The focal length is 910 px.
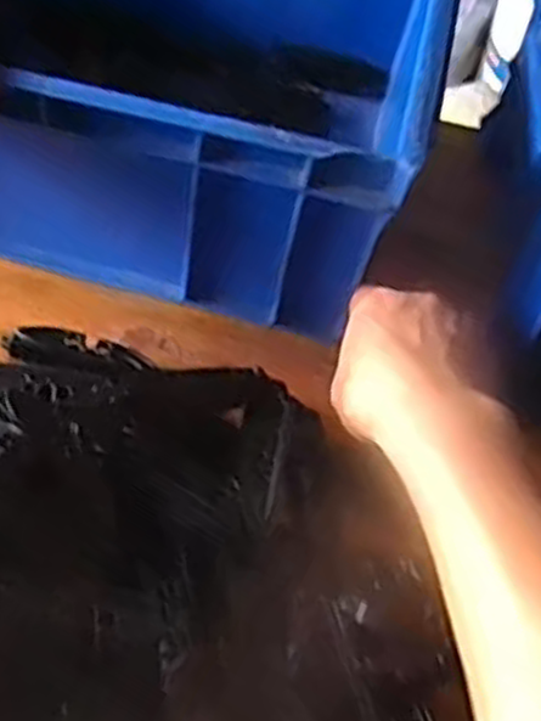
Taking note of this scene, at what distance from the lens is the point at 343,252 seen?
43.8 centimetres

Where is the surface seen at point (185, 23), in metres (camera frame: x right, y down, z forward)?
(-0.059, -0.232, 0.625)

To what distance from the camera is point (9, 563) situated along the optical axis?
0.354m

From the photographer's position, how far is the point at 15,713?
1.073 ft

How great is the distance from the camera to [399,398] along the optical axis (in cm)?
35.2

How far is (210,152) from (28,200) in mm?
124

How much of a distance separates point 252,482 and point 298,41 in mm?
351

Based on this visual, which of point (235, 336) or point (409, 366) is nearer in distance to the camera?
point (409, 366)

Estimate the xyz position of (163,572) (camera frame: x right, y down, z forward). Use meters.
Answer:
(-0.042, 0.082, 0.351)

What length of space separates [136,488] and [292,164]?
156 mm

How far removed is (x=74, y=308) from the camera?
48.3 cm

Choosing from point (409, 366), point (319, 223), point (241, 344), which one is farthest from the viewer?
point (241, 344)

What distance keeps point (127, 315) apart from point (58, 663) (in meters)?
0.203

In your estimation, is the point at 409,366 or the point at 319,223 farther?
the point at 319,223

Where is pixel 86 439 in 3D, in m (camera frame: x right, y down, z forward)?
(-0.083, 0.036, 0.403)

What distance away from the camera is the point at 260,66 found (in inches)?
24.66

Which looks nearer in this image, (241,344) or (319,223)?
(319,223)

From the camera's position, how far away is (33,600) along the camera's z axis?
34.9cm

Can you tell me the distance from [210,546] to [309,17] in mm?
389

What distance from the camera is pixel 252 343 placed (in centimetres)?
47.8

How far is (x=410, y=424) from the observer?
342 millimetres

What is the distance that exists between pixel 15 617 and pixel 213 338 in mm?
189

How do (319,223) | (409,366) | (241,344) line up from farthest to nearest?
1. (241,344)
2. (319,223)
3. (409,366)
